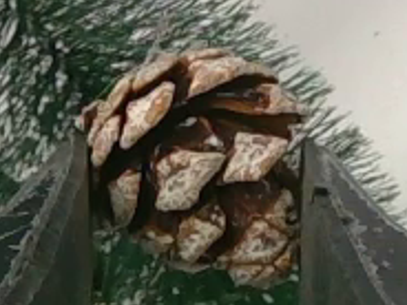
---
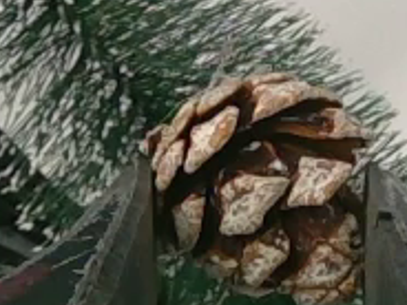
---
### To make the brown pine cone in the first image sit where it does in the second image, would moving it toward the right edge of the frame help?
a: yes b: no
a

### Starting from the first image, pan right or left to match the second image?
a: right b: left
b

